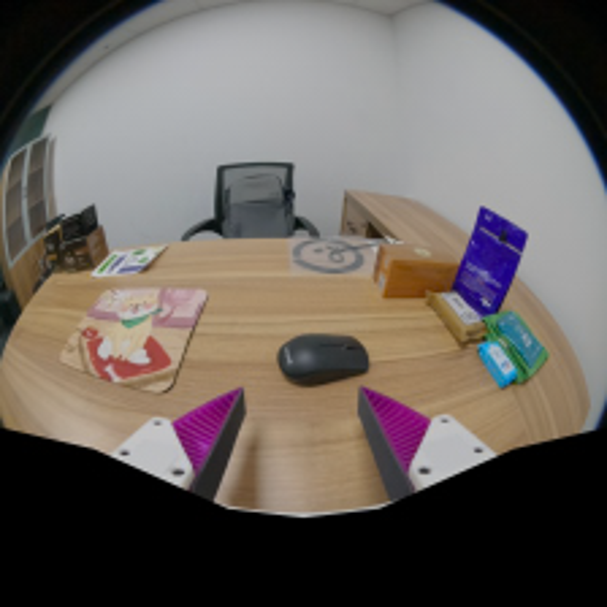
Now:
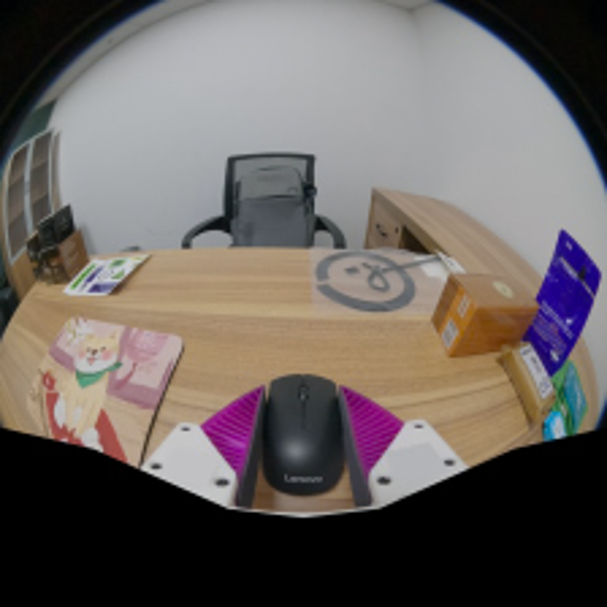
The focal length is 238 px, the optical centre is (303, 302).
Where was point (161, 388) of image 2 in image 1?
[195, 317]
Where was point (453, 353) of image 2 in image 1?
[385, 294]
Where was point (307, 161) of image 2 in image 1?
[287, 169]
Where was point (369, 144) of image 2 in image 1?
[343, 151]
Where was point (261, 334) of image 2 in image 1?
[258, 286]
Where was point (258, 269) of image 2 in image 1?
[253, 251]
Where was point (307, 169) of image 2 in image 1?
[287, 176]
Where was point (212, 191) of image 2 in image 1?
[201, 196]
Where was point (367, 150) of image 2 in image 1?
[340, 156]
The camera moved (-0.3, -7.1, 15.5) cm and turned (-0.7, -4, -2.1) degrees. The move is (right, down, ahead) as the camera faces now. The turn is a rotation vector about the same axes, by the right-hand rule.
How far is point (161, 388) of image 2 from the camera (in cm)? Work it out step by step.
Match in image 1: (195, 317)
Lens distortion: too large to triangulate
Depth by eye ≈ 18.6 cm
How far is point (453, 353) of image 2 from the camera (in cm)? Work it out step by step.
Match in image 1: (385, 294)
Lens distortion: too large to triangulate
Depth by eye ≈ 22.9 cm
